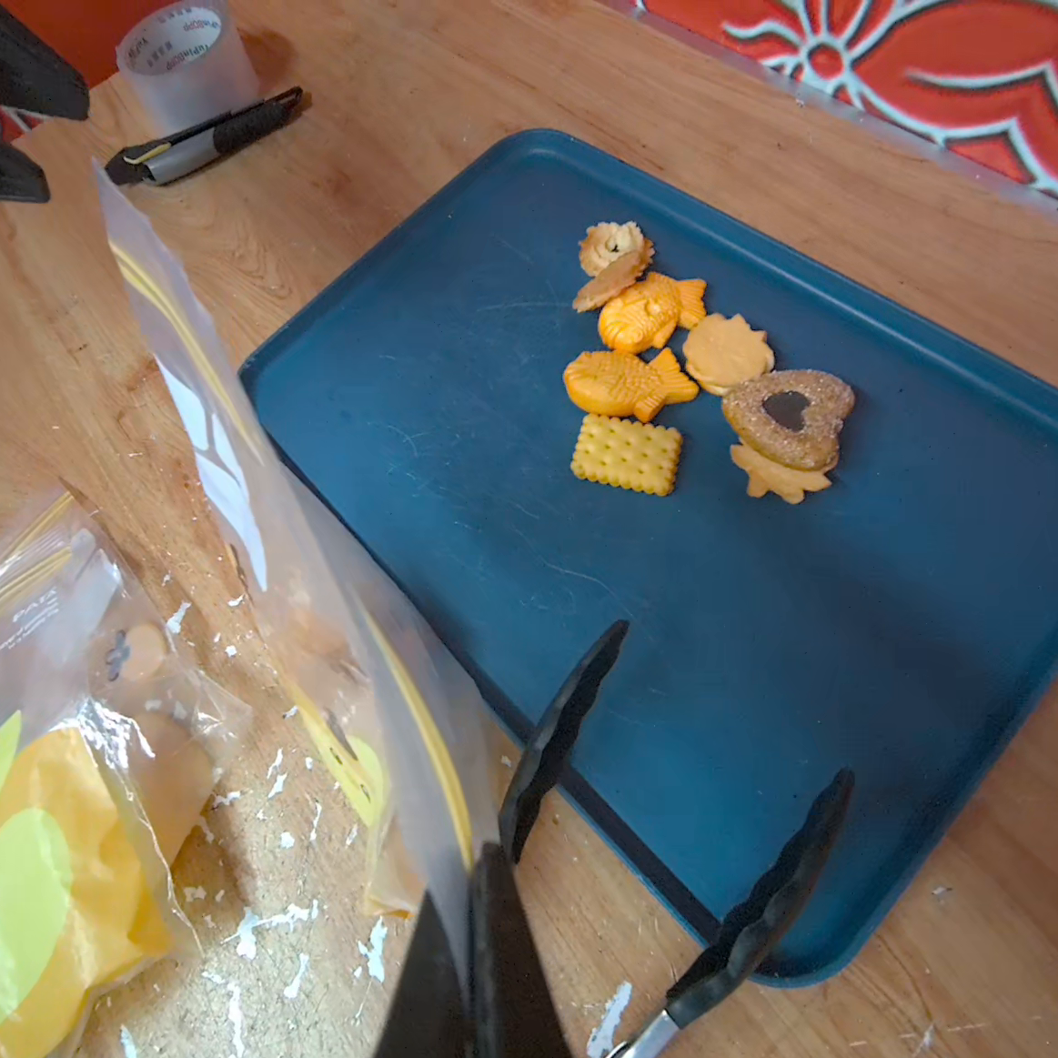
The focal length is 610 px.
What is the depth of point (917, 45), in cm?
35.7
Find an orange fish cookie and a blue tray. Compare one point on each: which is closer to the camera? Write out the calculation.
Orange fish cookie: at (614, 384), depth: about 30.1 cm
Blue tray: at (863, 627), depth: about 25.5 cm
Depths: 25.5 < 30.1
Closer: blue tray
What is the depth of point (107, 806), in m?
0.243
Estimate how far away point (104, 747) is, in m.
0.253
